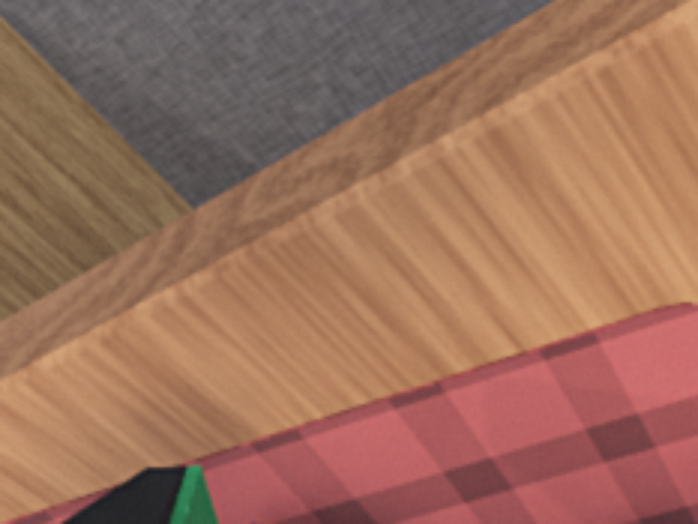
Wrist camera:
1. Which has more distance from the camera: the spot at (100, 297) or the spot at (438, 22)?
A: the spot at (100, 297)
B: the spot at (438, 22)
B
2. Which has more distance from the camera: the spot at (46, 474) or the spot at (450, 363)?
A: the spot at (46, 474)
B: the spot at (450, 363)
A
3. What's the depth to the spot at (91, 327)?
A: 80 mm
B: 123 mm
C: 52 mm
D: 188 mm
D
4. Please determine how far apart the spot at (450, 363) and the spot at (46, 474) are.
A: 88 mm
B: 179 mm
A
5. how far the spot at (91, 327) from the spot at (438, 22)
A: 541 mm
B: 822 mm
B
